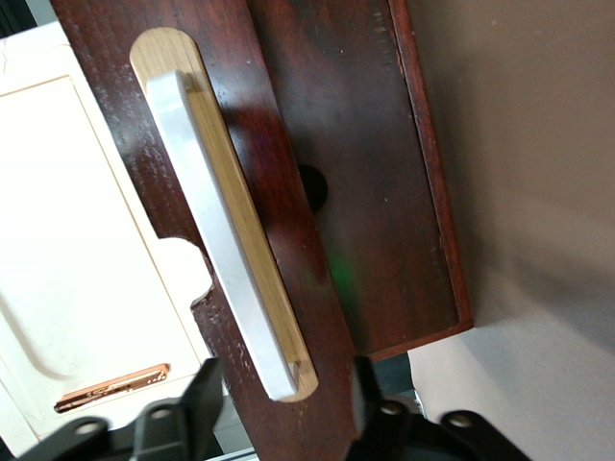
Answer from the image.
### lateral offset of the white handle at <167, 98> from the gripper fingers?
left by 0.039 meters

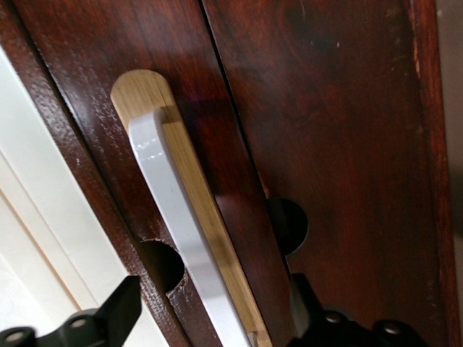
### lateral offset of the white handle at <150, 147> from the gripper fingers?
left by 0.024 meters

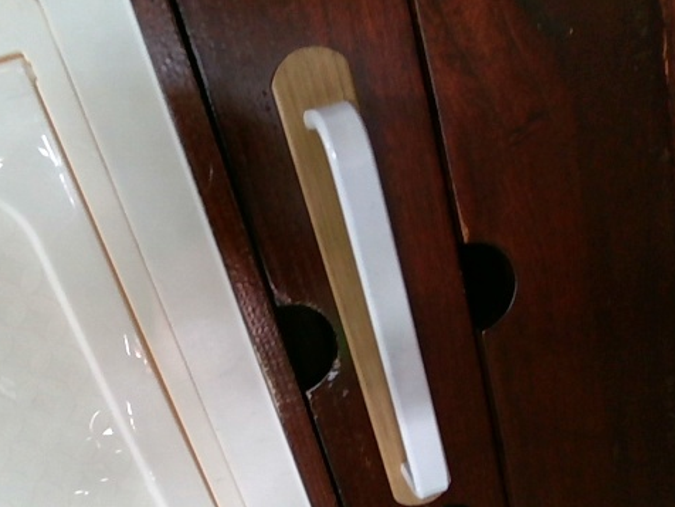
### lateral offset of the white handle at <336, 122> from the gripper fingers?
right by 0.019 meters

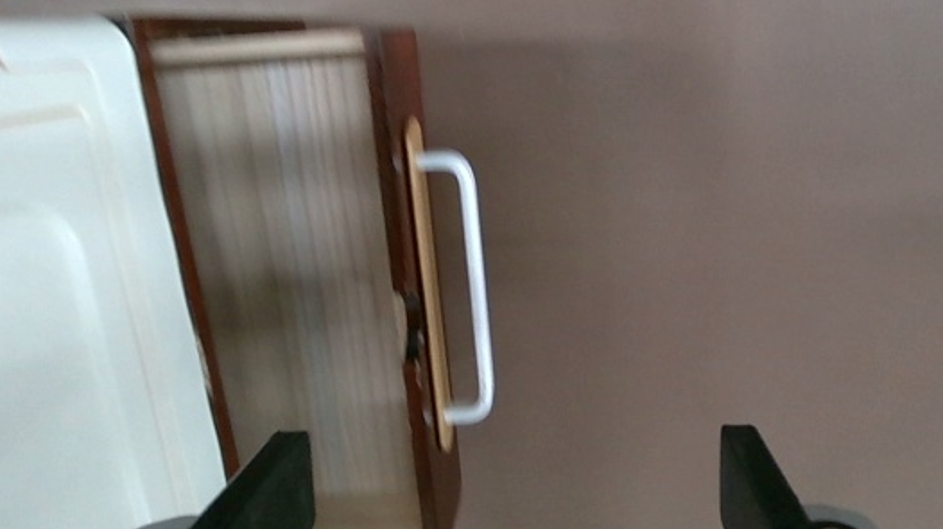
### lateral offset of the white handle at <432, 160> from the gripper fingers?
left by 0.061 meters

